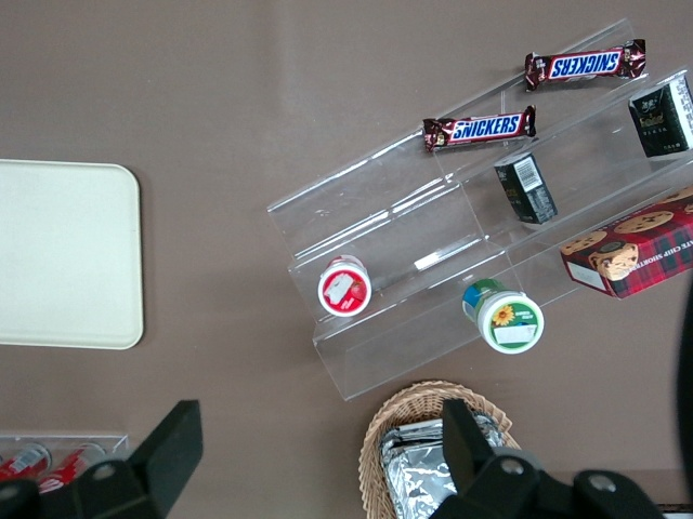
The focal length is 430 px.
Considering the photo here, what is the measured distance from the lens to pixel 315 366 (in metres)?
0.610

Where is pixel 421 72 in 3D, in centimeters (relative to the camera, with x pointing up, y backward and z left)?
(23.0, -53.9, -8.6)

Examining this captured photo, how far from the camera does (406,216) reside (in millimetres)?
565

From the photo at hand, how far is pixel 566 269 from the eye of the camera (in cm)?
44.3

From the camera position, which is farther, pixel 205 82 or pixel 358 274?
pixel 205 82

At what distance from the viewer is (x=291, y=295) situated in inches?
23.30

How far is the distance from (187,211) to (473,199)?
378mm

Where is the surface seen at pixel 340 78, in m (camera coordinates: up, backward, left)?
(0.224, -0.541, 0.016)

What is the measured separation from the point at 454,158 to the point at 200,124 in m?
0.328

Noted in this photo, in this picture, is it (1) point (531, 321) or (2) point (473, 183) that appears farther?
(2) point (473, 183)

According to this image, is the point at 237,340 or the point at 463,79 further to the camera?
the point at 237,340

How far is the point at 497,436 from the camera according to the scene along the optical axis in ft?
1.781

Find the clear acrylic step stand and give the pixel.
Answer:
[455,231]

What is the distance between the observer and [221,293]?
590 millimetres

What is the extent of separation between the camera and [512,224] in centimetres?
56.3

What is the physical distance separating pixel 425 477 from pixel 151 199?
1.639 ft

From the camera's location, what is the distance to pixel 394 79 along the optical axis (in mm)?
541

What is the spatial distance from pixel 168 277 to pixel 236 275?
0.094 m
